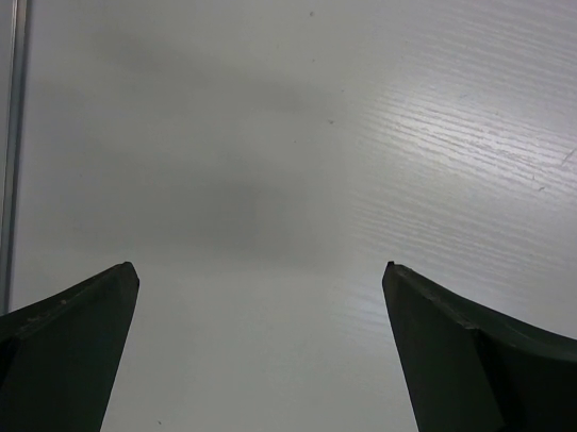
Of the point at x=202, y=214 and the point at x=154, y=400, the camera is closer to the point at x=202, y=214.
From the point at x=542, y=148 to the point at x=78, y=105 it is 244 millimeters.
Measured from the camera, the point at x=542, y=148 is 216 millimeters away.
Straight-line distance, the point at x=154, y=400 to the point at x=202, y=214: 139 millimeters.
